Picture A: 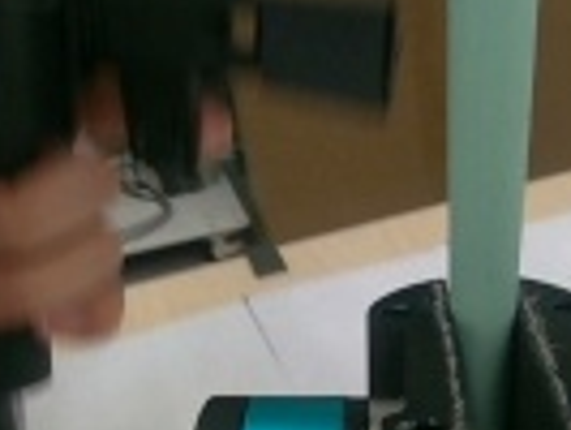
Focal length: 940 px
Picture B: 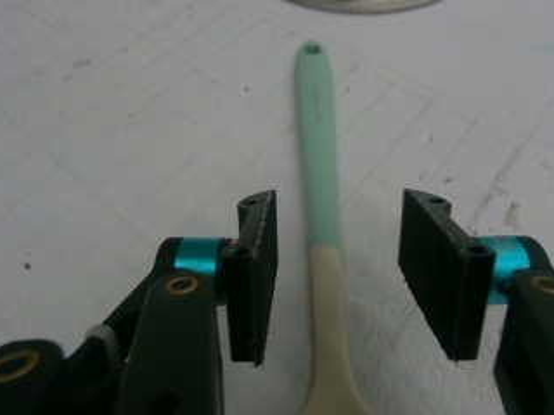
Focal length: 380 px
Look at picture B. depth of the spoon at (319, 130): 0.151 m
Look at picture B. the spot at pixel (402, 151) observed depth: 0.143 m
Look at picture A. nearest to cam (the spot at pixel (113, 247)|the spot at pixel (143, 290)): The spot at pixel (113, 247)
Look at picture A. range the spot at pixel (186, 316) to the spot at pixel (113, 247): 0.275 m
